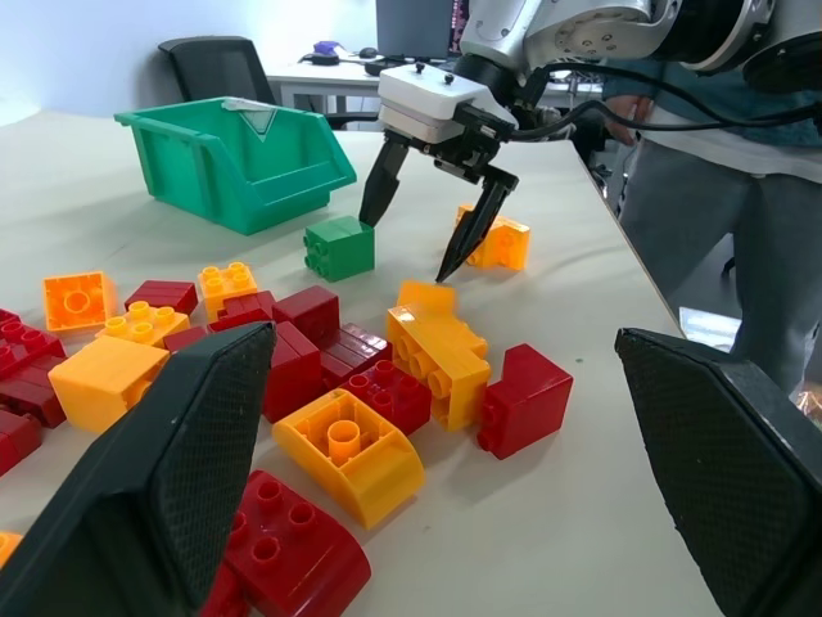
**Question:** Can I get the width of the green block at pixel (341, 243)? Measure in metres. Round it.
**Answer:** 0.05

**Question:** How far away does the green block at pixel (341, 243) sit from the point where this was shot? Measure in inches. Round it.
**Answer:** 13

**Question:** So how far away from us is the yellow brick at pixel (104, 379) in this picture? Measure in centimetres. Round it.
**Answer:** 20

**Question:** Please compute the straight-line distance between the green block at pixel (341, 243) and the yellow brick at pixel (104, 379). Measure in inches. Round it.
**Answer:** 7

